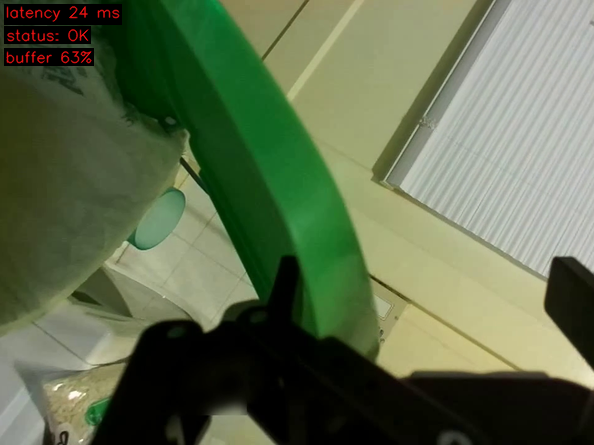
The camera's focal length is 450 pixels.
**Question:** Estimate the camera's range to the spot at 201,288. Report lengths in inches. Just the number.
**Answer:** 30.9

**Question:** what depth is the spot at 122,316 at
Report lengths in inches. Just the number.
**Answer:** 15.9

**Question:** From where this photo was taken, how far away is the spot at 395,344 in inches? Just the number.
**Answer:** 29.5

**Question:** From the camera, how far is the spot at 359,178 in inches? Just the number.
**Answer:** 36.3

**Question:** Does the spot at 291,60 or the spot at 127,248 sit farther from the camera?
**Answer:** spot at 291,60

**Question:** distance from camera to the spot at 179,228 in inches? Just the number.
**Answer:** 31.7

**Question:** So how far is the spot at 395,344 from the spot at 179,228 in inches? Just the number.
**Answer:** 16.5

